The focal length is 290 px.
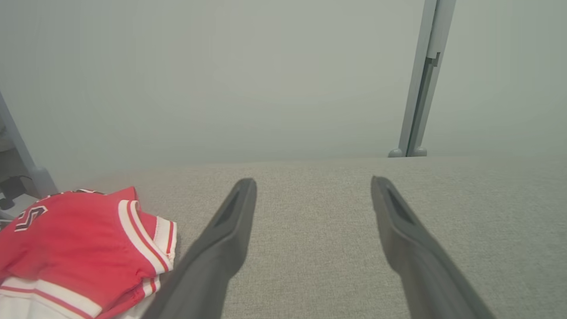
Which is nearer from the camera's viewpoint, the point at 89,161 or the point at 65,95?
the point at 65,95

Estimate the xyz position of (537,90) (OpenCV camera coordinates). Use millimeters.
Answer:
(698, -193, 706)

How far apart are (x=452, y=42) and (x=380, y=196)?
29.51 inches

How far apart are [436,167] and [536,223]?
0.551ft

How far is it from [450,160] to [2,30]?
37.11 inches

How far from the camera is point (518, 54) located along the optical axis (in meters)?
0.666

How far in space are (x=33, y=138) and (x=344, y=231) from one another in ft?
2.729

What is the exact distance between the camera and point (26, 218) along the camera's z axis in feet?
1.085

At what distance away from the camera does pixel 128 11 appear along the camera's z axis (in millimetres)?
634

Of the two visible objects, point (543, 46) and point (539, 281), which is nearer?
point (539, 281)

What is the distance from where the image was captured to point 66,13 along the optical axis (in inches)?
24.95

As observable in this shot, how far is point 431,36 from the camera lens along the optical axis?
0.666 metres

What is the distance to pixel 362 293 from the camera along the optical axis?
260mm

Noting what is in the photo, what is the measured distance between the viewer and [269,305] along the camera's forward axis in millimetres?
261

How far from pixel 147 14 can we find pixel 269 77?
0.917 ft

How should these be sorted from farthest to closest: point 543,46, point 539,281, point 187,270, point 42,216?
point 543,46 → point 42,216 → point 539,281 → point 187,270

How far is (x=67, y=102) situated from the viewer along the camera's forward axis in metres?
0.727

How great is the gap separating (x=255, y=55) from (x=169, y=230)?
478 millimetres

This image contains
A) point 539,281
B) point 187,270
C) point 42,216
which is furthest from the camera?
point 42,216

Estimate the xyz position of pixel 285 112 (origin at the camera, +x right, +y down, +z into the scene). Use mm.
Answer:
(7, -121, 748)

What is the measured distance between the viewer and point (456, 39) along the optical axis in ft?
2.163

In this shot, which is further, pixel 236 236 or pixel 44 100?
pixel 44 100

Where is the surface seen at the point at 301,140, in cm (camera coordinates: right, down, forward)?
(5.0, -5.0, 78.7)
